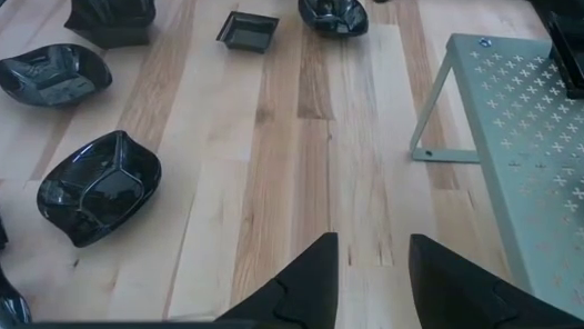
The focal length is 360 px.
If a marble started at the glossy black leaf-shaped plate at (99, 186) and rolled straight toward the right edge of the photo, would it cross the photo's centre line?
Yes.
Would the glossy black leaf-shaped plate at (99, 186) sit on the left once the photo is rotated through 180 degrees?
No.
